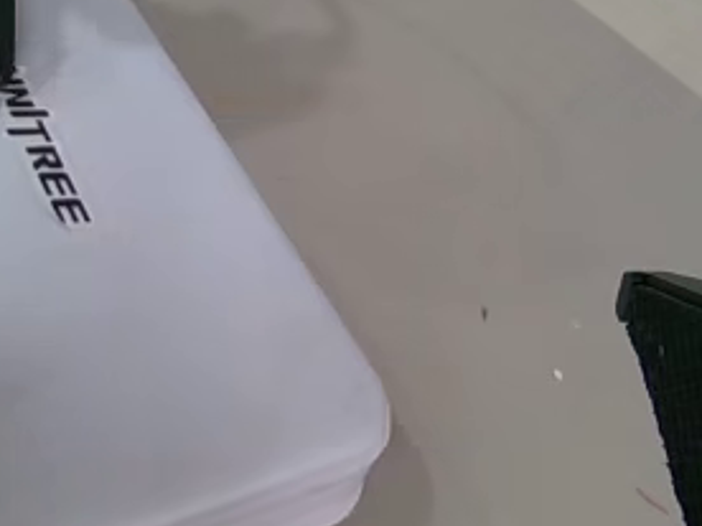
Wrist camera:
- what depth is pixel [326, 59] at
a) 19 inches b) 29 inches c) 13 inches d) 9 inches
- c) 13 inches
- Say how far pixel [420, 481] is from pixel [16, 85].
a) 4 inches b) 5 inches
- b) 5 inches
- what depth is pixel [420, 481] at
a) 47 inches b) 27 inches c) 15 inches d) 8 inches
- d) 8 inches
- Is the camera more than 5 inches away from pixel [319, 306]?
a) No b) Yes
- b) Yes
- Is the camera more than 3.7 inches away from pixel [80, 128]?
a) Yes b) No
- a) Yes
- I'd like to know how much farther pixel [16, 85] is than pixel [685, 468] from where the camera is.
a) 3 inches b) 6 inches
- b) 6 inches
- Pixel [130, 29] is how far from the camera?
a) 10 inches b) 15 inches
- a) 10 inches
